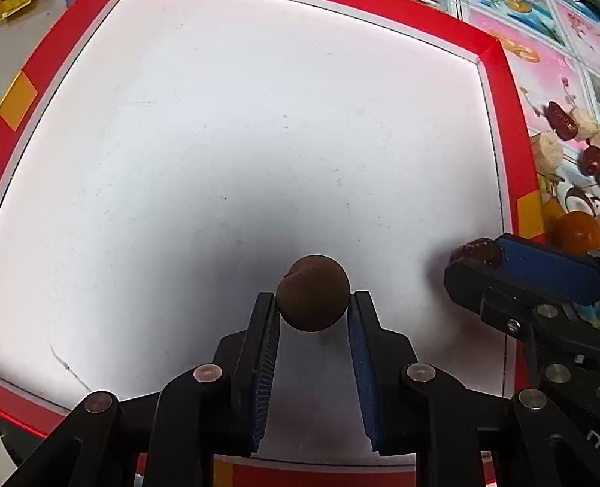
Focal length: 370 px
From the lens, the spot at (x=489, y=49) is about 22 cm away.
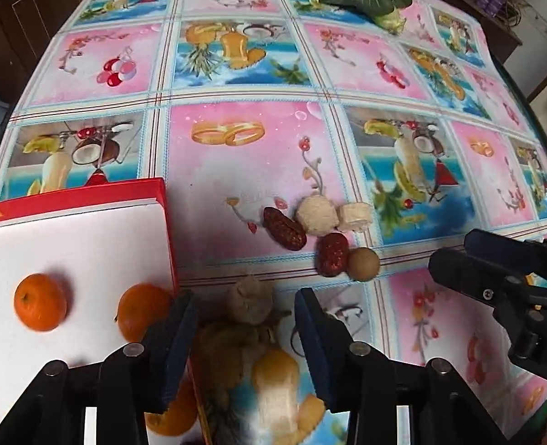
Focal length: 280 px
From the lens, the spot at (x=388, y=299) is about 18 cm away.
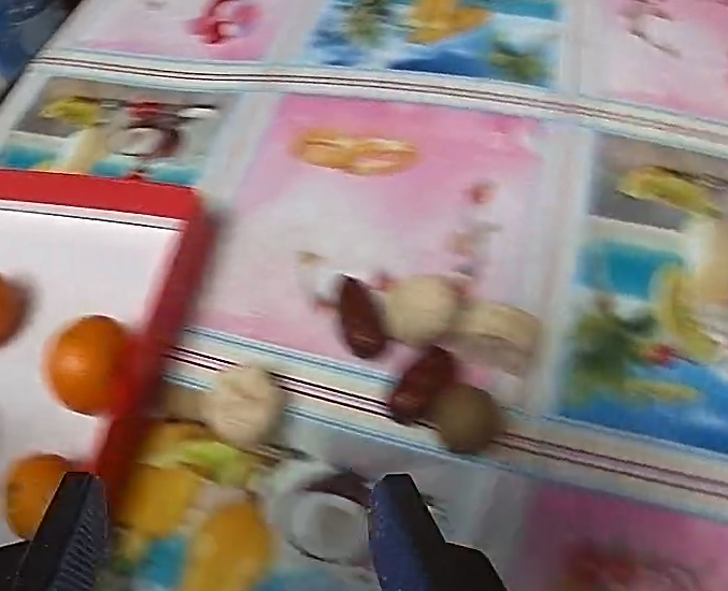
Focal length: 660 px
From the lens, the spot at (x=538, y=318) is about 23 cm away.
